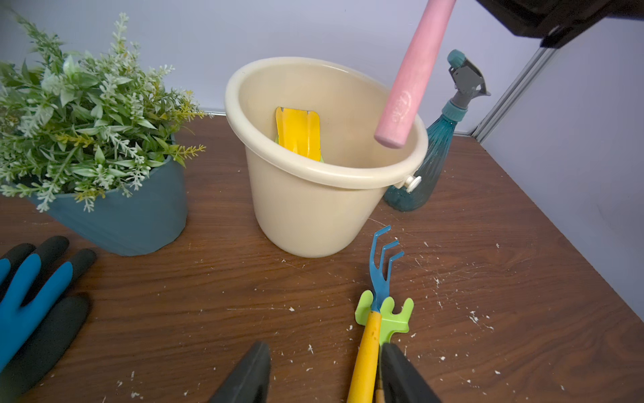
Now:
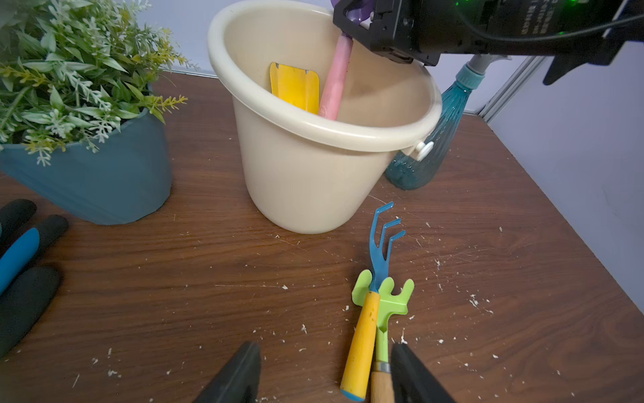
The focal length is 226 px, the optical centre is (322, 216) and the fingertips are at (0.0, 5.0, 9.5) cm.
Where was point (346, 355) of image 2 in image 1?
[351, 374]
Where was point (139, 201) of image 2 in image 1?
[158, 234]
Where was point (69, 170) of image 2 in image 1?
[105, 212]
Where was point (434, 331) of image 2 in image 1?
[436, 348]
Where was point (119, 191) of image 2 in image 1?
[143, 227]
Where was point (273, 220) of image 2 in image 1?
[280, 245]
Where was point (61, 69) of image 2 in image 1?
[106, 132]
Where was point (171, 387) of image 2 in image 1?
out of view
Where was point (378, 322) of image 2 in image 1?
[380, 341]
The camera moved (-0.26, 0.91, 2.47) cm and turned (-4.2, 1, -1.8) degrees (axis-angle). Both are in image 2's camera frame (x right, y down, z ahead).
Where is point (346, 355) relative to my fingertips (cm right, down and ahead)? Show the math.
Same point in image 1: (351, 374)
Lens distortion: small
Corrected for the turn = (351, 374) rotated by (4.2, -1, 1.8) degrees = (341, 351)
Parallax in x = 341 − 346 = -5 px, too small to triangulate
Depth by eye ≈ 25.0 cm
Right of the camera ≈ 2.8 cm
Down from the camera ≈ 14.4 cm
From the fingertips = (right, down, depth) − fingertips = (2.8, 14.4, 25.0) − (0.0, 5.0, 9.5) = (2.8, 9.4, 15.5) cm
If I closed now, would that point be between the fingertips? no
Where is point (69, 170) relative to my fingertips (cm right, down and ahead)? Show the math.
Same point in image 1: (105, 212)
Lens distortion: small
Corrected for the turn = (105, 212) rotated by (4.2, -1, 1.8) degrees = (97, 188)
Parallax in x = 97 − 69 = 28 px
Pixels from centre = 97 − 322 = -225 px
Depth = (focal length × move right − pixels from centre × move ahead) ÷ parallax = (226 × (-0.26) − (-225) × 2.47) ÷ 28 = (-58.76 − (-555.75)) ÷ 28 = 496.99 ÷ 28 = 17.7 cm
Right of the camera = (x − centre x) × depth ÷ focal length = (69 − 322) × 17.7 ÷ 226 = -19.8 cm
Down from the camera = (y − centre y) × depth ÷ focal length = (170 − 216) × 17.7 ÷ 226 = -3.6 cm
From the fingertips = (right, down, depth) − fingertips = (-19.8, -3.6, 17.7) − (0.0, 5.0, 9.5) = (-19.8, -8.6, 8.2) cm
If I closed now, would that point be between the fingertips? no
